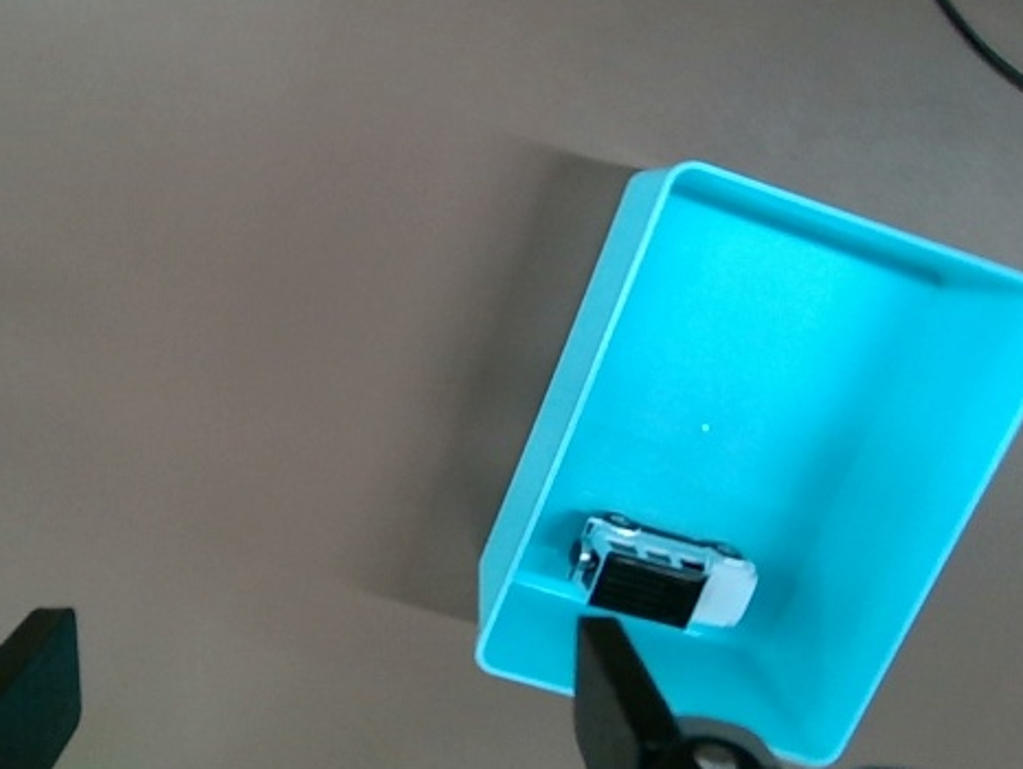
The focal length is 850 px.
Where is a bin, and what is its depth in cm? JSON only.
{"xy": [824, 365], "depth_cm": 56.7}
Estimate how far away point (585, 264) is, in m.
0.553
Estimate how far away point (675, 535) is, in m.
0.596
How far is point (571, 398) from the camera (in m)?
0.497
